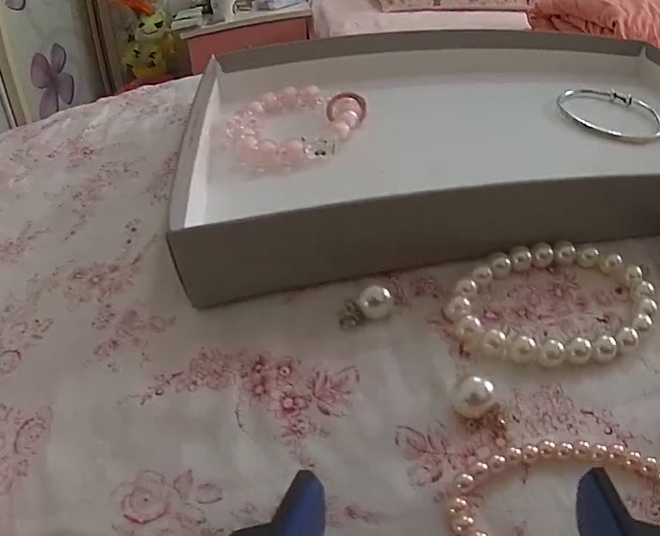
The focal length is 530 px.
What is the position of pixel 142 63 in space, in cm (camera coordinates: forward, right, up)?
(189.5, -77.3, 81.4)

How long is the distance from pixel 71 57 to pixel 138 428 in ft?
6.506

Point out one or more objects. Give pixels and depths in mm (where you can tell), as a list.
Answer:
- pink bead bracelet (284, 136)
- grey tray (499, 239): 188 mm
- pink pearl bracelet (576, 522)
- thin silver bangle (610, 115)
- white pearl bracelet (550, 304)

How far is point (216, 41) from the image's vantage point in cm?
177.1

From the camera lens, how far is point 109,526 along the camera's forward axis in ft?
0.426

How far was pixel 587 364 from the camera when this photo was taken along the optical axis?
15.3 cm

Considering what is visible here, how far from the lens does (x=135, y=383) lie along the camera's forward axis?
0.168 m

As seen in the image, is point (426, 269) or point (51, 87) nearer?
point (426, 269)

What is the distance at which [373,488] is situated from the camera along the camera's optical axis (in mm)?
131

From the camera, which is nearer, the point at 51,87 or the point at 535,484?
the point at 535,484

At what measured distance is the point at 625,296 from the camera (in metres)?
0.175

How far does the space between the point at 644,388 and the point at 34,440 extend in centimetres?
20.6

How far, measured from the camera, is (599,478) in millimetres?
92

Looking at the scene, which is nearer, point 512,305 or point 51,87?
point 512,305

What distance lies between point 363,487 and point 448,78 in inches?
11.31

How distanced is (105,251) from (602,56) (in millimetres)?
362

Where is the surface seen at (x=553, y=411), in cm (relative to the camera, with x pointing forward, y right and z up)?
(14.2, 6.5, -4.2)

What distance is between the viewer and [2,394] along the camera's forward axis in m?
0.173
